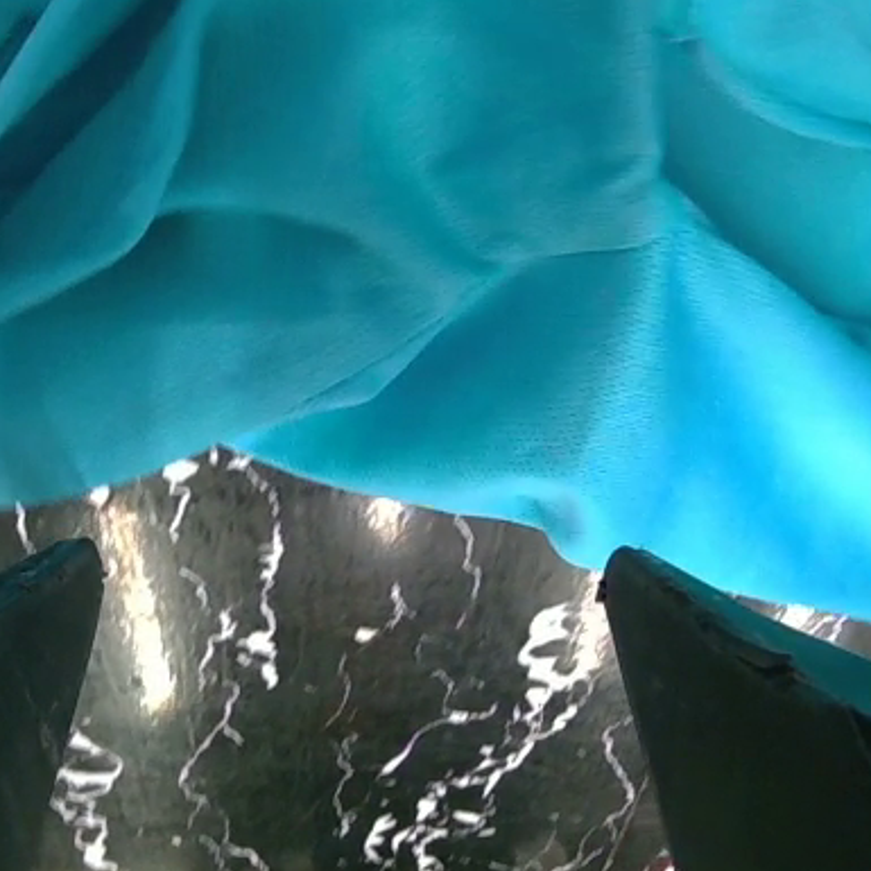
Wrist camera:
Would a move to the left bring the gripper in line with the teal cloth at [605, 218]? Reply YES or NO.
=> NO
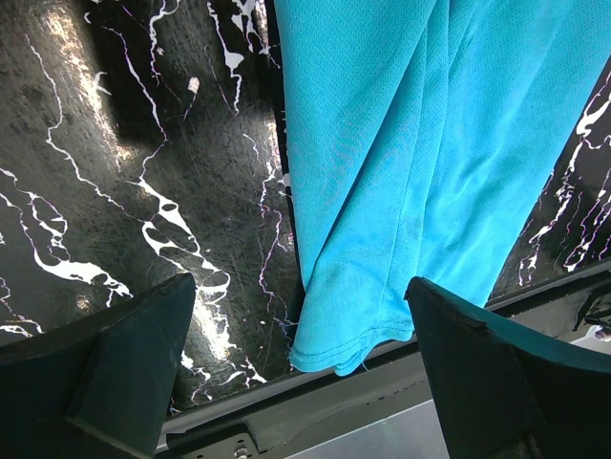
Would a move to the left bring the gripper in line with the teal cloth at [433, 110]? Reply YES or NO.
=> NO
